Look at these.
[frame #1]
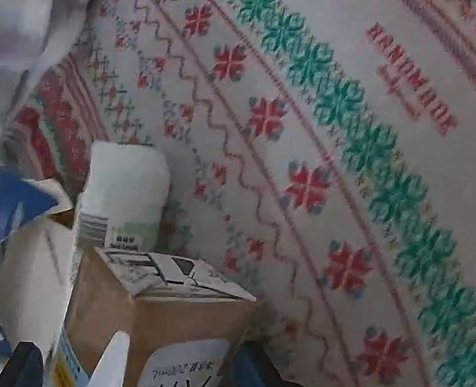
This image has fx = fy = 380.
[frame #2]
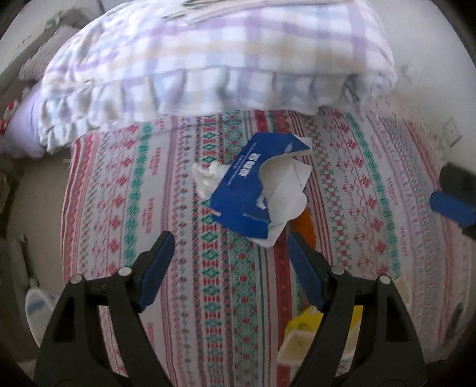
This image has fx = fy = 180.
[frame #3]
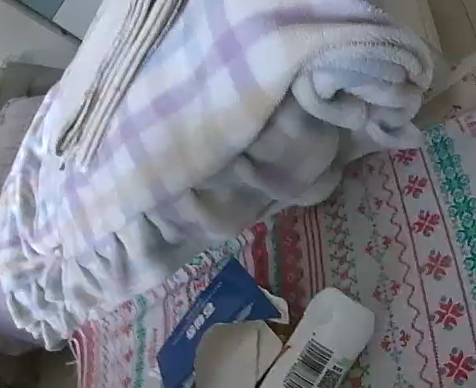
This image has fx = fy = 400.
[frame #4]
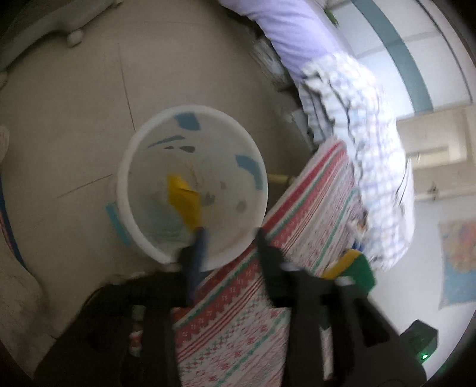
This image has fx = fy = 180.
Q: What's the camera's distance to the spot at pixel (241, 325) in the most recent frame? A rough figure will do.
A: The camera is 19 cm from the spot at pixel (241, 325) in the most recent frame.
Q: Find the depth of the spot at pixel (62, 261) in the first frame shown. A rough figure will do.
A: It's 15 cm away.
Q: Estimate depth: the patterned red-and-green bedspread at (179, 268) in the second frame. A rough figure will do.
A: The camera is 16 cm from the patterned red-and-green bedspread at (179, 268) in the second frame.
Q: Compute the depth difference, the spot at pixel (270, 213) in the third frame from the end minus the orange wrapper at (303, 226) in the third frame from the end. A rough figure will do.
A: Something like -2 cm.
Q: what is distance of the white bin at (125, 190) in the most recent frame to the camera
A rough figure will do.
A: 14 cm, roughly.
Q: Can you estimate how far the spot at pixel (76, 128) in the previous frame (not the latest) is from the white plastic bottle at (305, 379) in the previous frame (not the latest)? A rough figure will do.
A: Roughly 23 cm in a straight line.
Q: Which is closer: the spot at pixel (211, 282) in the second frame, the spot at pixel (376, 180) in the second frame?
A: The spot at pixel (211, 282) in the second frame is nearer.
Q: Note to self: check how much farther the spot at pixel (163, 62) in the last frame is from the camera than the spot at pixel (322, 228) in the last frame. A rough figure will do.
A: The spot at pixel (163, 62) in the last frame is farther by 16 cm.
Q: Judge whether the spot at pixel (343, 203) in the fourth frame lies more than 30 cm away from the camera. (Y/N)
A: Y
